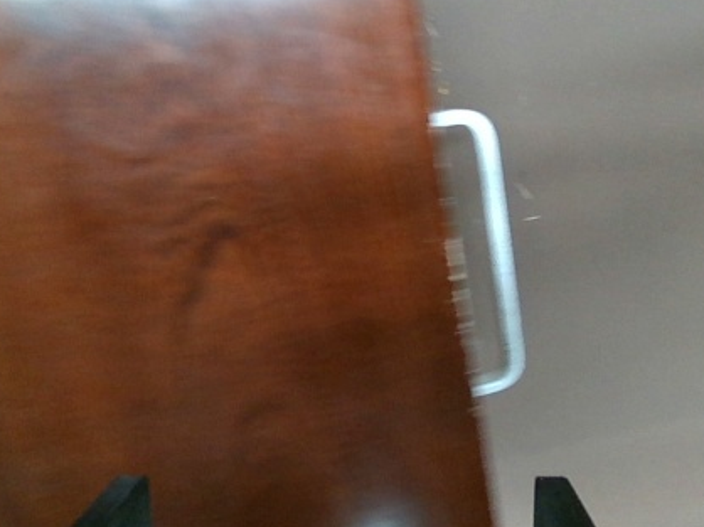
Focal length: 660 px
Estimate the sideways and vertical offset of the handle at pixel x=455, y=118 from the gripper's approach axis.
Go 6.3 cm to the right and 12.7 cm up.
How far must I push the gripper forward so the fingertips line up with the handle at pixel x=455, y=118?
About 33.7 cm along the axis.
